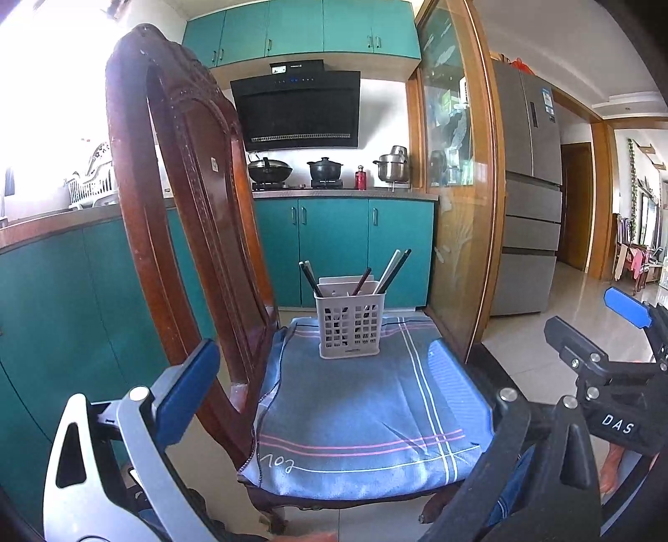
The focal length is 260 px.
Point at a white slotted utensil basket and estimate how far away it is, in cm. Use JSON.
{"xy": [349, 320], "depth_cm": 51.4}
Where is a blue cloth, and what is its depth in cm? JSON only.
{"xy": [353, 427], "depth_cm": 34.8}
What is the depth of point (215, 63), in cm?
128.3
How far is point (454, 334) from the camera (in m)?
1.22
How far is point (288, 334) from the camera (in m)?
0.59
